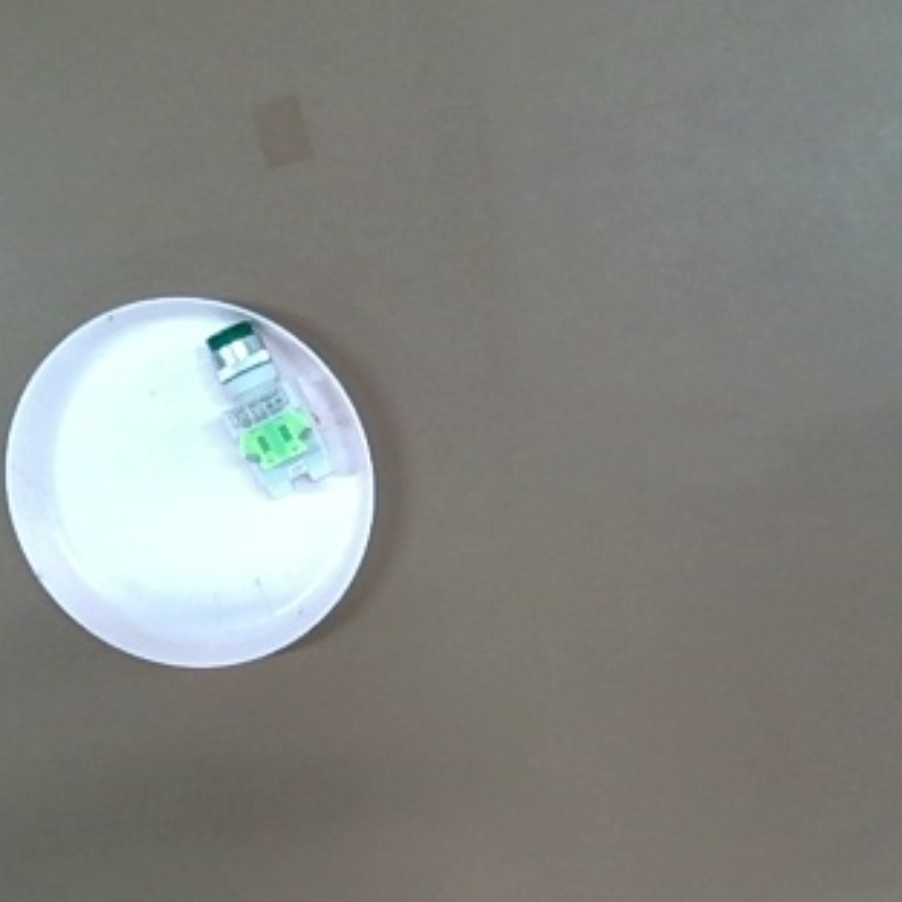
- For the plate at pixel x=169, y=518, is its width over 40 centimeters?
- No.
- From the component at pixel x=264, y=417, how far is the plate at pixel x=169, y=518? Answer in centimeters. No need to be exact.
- Straight line: 8 centimeters.
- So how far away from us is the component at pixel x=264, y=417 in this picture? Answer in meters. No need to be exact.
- I'd estimate 0.53 meters.
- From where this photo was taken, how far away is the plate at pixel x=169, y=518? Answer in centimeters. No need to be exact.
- I'd estimate 58 centimeters.
